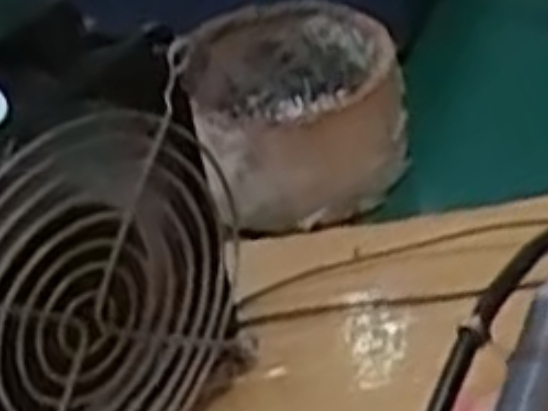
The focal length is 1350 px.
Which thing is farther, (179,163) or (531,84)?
(531,84)

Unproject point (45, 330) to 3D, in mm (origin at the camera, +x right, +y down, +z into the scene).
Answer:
(-58, 32, 347)

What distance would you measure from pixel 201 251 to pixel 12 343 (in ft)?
0.217

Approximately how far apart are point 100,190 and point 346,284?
0.124 m

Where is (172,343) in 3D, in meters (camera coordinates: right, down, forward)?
(-0.029, 0.039, 0.387)

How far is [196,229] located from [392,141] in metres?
0.124

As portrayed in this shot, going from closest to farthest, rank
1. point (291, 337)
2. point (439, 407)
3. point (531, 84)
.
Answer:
point (439, 407)
point (291, 337)
point (531, 84)

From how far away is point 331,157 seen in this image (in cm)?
46.7

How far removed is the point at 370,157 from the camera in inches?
18.90

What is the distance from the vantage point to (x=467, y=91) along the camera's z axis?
64.4 centimetres

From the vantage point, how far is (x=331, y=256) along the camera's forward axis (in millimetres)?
459

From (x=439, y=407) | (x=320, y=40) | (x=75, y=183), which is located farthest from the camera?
(x=320, y=40)

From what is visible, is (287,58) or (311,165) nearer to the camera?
(311,165)

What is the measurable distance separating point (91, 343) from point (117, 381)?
18 mm

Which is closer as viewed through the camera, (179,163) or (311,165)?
(179,163)

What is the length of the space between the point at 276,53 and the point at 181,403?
177mm

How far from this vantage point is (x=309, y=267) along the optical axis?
45.6cm

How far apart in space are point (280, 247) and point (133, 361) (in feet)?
0.335

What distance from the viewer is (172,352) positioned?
388mm

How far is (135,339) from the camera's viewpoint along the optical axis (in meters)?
0.374

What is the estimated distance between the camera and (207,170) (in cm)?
38.2

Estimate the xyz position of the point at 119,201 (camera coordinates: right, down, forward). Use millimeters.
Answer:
(-40, -1, 352)

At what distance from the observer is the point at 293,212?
472 millimetres
